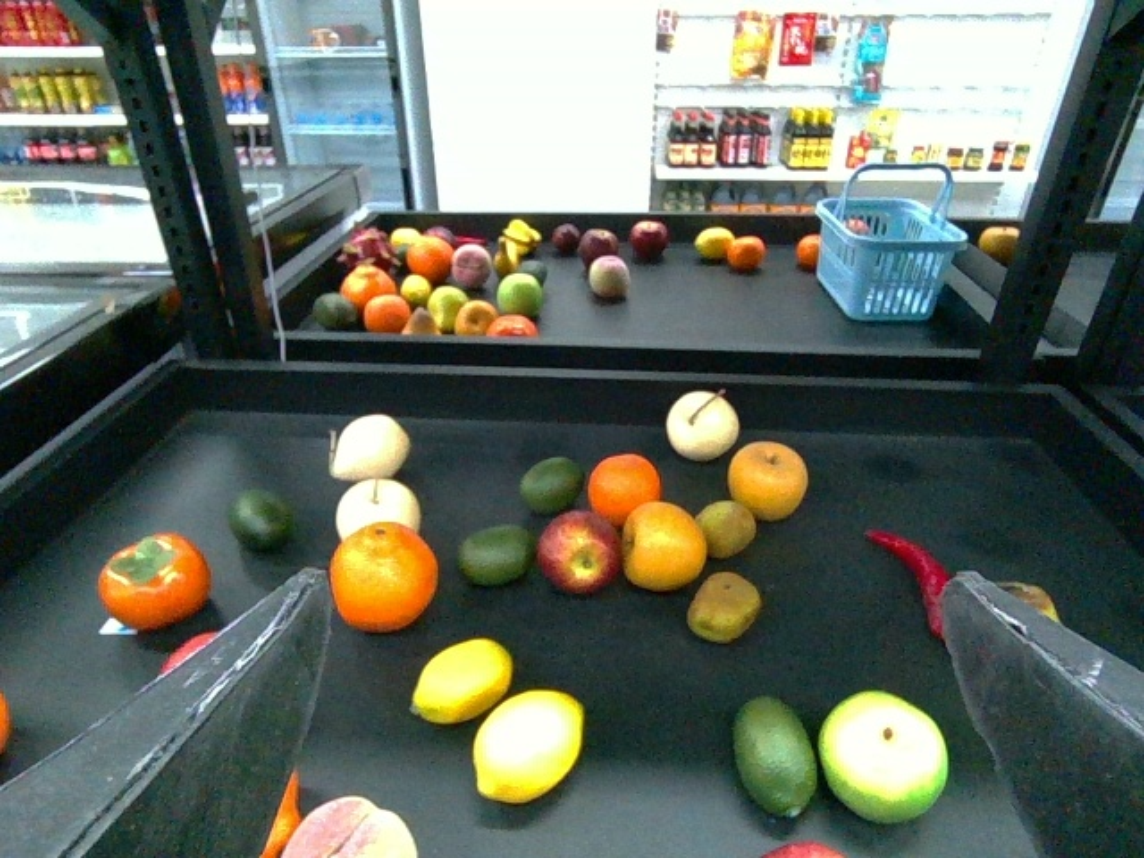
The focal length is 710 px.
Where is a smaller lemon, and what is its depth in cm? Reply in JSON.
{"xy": [462, 678], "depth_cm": 56.0}
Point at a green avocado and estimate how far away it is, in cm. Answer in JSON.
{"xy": [774, 755], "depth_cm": 50.5}
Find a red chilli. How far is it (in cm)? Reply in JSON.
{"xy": [916, 569], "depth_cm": 72.0}
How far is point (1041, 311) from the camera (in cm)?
93.7
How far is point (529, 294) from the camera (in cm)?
134.0
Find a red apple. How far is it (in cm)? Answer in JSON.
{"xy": [578, 551], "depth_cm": 68.6}
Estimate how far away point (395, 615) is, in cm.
63.0
